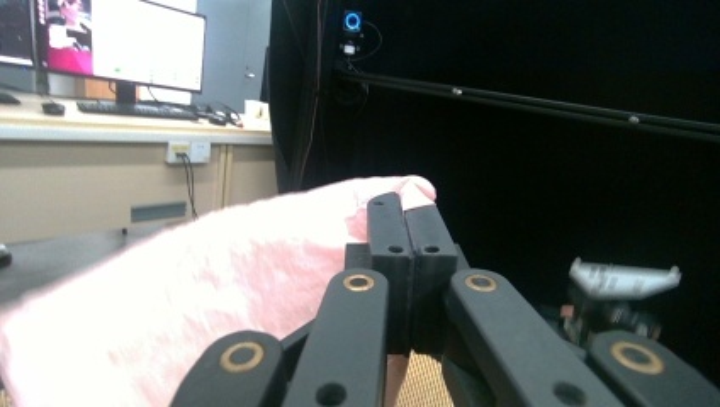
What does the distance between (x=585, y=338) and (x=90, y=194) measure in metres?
1.550

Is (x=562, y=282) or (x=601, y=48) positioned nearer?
(x=601, y=48)

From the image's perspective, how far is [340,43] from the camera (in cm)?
150.4

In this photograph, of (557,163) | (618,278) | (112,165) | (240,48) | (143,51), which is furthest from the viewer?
(240,48)

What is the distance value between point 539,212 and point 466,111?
405 millimetres

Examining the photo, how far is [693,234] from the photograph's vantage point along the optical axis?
89.2 cm

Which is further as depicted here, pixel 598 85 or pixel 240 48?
pixel 240 48

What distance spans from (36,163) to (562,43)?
1.650 m

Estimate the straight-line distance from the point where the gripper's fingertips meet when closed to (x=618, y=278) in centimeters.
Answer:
29.3

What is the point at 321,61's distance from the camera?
4.814ft

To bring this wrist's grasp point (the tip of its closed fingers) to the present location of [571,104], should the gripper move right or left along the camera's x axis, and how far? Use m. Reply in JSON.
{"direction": "right", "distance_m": 0.567}

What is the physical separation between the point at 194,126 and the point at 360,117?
716mm

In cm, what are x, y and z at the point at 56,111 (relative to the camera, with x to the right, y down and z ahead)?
(-104.0, -31.5, 125.3)

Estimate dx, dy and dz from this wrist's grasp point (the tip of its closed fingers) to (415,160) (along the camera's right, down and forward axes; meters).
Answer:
(0.204, -0.170, 1.302)

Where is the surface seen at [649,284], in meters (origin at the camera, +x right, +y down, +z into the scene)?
(0.238, 0.067, 0.299)

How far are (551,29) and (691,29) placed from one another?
306mm

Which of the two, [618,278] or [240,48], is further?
[240,48]

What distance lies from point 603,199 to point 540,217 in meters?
0.175

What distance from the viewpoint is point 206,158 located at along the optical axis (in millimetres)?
1578

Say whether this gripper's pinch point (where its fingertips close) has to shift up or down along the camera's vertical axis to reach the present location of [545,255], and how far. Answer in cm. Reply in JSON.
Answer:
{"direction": "down", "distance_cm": 15.6}

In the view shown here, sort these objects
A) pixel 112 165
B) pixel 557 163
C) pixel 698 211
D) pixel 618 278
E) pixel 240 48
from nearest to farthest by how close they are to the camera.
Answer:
pixel 618 278, pixel 698 211, pixel 557 163, pixel 112 165, pixel 240 48

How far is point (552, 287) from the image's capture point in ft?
3.728

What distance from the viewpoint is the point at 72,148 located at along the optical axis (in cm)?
123.4

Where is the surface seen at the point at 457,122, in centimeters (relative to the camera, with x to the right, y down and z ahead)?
(33.8, -27.4, 126.4)

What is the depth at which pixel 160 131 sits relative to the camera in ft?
4.641

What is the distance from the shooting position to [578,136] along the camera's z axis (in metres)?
1.019

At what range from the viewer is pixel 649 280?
303mm
